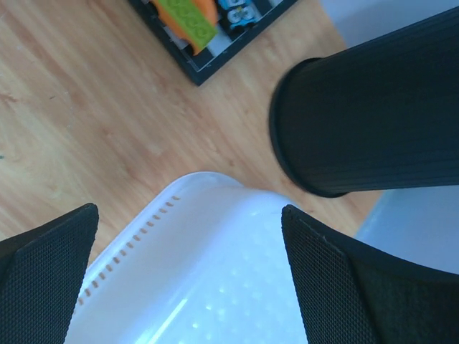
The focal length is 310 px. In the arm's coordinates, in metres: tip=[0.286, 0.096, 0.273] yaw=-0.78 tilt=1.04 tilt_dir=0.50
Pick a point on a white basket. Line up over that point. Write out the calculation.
White basket: pixel (187, 281)
Going straight down, the gripper lands at: (106, 205)
Error right in the image ≈ 0.048 m
Error up in the image ≈ -0.064 m
Image right, in the arm's axes = (cos(yaw), sin(yaw)) = (cos(-0.78), sin(-0.78)) = (0.711, -0.703)
Image up, in the arm's axes = (-sin(yaw), cos(yaw)) = (0.703, 0.711)
Move = error right × image right + error up × image up = 0.048 × (0.711, -0.703) + (-0.064) × (0.703, 0.711) = (-0.011, -0.079) m
Target = tip + move = (0.286, 0.096) + (-0.011, -0.079) = (0.275, 0.017) m
Distance to move = √((-0.011)² + (-0.079)²) = 0.080 m
Lined up before moving (within 0.02 m)? 0.080 ≥ 0.02, so no
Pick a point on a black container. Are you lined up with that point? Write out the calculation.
Black container: pixel (388, 112)
Going straight down, the gripper lands at: (106, 205)
Error right in the image ≈ 0.257 m
Error up in the image ≈ 0.098 m
Image right, in the arm's axes = (cos(yaw), sin(yaw)) = (cos(-0.78), sin(-0.78)) = (0.711, -0.703)
Image up, in the arm's axes = (-sin(yaw), cos(yaw)) = (0.703, 0.711)
Move = error right × image right + error up × image up = 0.257 × (0.711, -0.703) + 0.098 × (0.703, 0.711) = (0.252, -0.111) m
Target = tip + move = (0.286, 0.096) + (0.252, -0.111) = (0.538, -0.015) m
Distance to move = √(0.252² + (-0.111)²) = 0.275 m
Lined up (within 0.02 m)? 0.275 ≥ 0.02, so no
